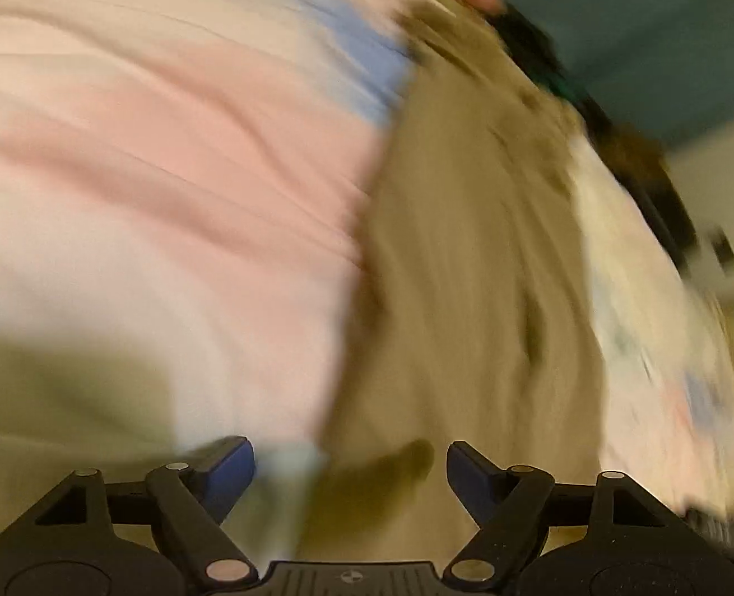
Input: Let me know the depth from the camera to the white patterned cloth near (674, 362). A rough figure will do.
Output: 633 millimetres
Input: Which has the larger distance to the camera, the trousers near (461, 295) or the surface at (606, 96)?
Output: The surface at (606, 96)
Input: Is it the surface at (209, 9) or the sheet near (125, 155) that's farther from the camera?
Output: The surface at (209, 9)
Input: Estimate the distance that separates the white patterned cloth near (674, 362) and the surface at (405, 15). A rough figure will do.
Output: 727 millimetres
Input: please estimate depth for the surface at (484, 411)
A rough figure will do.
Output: 203 millimetres
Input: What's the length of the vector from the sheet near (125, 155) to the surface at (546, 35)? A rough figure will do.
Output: 1702 millimetres
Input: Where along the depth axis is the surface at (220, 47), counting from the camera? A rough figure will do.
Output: 215 millimetres
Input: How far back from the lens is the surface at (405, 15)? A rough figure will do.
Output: 397 millimetres
